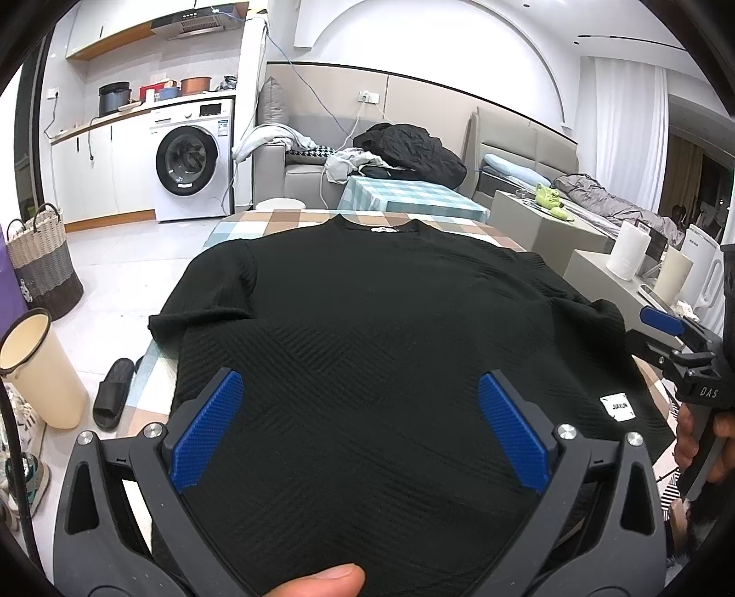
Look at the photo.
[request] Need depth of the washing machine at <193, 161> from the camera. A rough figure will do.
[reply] It's 1.9 m away.
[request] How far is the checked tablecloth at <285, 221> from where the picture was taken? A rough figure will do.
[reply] It's 0.7 m away.
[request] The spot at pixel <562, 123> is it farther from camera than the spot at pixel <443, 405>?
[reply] Yes
